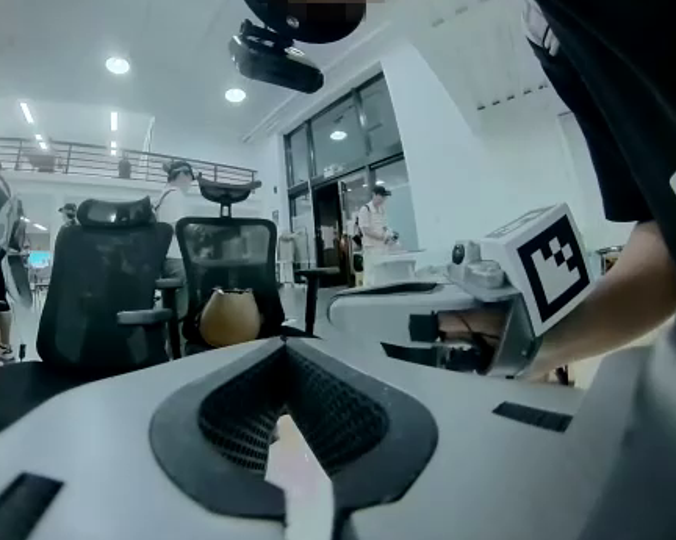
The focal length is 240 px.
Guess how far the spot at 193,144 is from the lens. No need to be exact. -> ~5.0m.
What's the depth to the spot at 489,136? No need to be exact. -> ~3.0m.
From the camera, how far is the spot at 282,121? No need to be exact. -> ~5.4m.
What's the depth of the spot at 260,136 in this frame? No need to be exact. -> ~6.0m.
